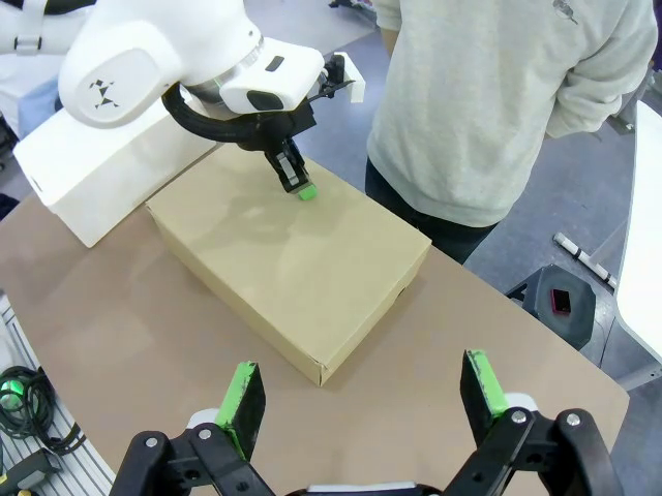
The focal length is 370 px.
[request] Which lies at a shorter distance from the camera: pixel x=647, y=360 or pixel x=97, y=235? Use a full sentence.
[reply] The nearer to the camera, of pixel x=647, y=360 and pixel x=97, y=235, is pixel x=97, y=235.
[request] What's the depth of pixel x=610, y=245 in this frame? Use a full sentence.
[reply] Pixel x=610, y=245 sits 1.46 metres from the camera.
[request] what is distance of pixel x=573, y=176 to the camera
Use a full sentence.
[reply] The camera is separated from pixel x=573, y=176 by 1.94 metres.
[request] Please estimate how far pixel x=573, y=176 lies from pixel x=394, y=159. Tell me briefly.
[reply] Straight-line distance, pixel x=573, y=176 to pixel x=394, y=159: 1.89 metres.
[request] Please compare pixel x=473, y=264 and pixel x=394, y=159 and say which is nearer to the camera. Use a full sentence.
[reply] In the depth comparison of pixel x=473, y=264 and pixel x=394, y=159, the closer one is pixel x=394, y=159.
